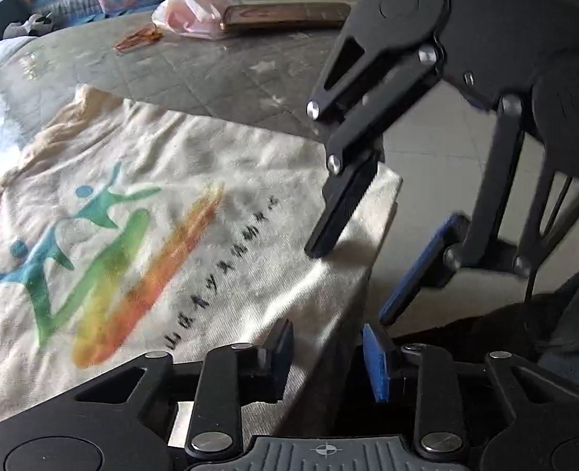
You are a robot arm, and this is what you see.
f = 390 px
How far does the table @ [224, 65] lie from the point of view of this shot?
Answer:
Measured from the camera, the table @ [224, 65] is 369 mm away.
Estimate the camera's range to the flat wooden box @ [282, 15].
Answer:
The flat wooden box @ [282, 15] appears at a camera distance of 425 mm.
the cream canvas shopping bag @ [162, 227] or the pink plastic bag @ [188, 10] nearer to camera
Answer:
In the depth comparison of the cream canvas shopping bag @ [162, 227] and the pink plastic bag @ [188, 10], the closer one is the cream canvas shopping bag.
Between the spot at pixel [343, 113] and the spot at pixel [244, 191], which is at greater depth?
Answer:
Between the spot at pixel [343, 113] and the spot at pixel [244, 191], the greater distance from the camera belongs to the spot at pixel [244, 191].
Relative to the camera, is the spot at pixel [71, 165] nearer than the spot at pixel [154, 198]? True or false?
Answer:
False.
